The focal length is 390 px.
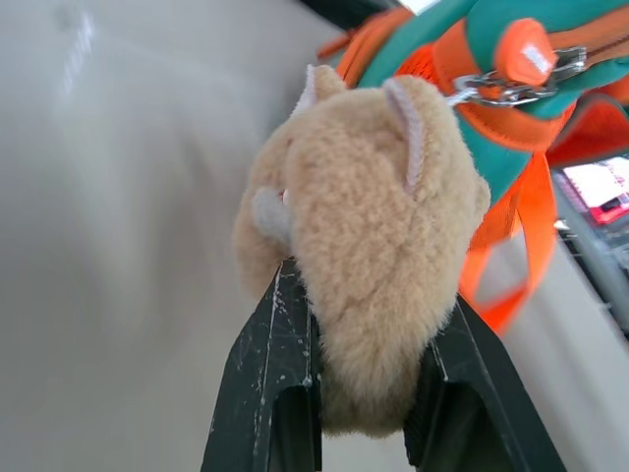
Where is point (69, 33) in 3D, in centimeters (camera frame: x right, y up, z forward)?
(-11.1, 9.2, 17.3)

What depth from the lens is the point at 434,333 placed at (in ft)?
0.20

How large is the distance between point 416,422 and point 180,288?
0.334ft

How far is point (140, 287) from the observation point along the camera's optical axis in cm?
13.1

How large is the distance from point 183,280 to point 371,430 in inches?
3.91

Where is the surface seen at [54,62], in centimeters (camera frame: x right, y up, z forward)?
(-10.9, 7.3, 16.0)

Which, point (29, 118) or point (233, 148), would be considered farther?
point (233, 148)

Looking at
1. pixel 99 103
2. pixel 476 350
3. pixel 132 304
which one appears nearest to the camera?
pixel 476 350

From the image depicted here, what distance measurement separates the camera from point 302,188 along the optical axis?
7.1 cm

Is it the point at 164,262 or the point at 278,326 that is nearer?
the point at 278,326

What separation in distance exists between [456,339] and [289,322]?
2.7 cm

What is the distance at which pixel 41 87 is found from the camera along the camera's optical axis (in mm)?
150

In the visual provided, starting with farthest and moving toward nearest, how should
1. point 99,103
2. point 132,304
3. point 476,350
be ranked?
point 99,103, point 132,304, point 476,350

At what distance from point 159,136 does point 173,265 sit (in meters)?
0.07

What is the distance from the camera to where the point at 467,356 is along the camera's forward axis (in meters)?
0.06

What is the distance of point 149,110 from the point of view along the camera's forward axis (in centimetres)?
18.3

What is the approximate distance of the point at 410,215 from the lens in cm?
6.4

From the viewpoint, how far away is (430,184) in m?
0.07

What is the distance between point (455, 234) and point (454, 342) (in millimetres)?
18

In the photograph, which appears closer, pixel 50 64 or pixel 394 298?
pixel 394 298

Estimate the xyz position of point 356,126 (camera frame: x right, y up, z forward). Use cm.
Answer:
(0.8, 2.1, 7.5)

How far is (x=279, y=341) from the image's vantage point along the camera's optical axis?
0.06 metres

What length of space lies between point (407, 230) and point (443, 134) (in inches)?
0.78
